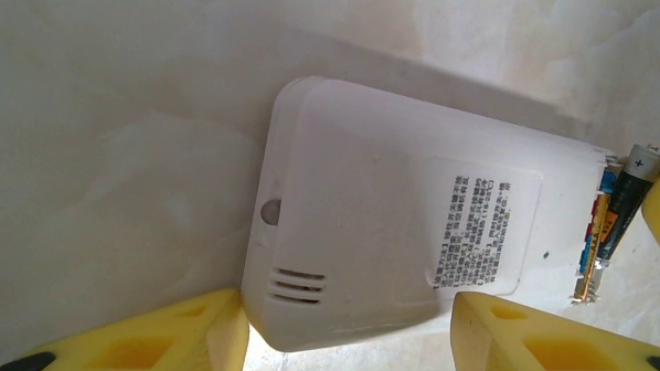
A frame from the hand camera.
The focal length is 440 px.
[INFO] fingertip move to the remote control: right 1.2 centimetres, up 2.4 centimetres, forward 0.5 centimetres
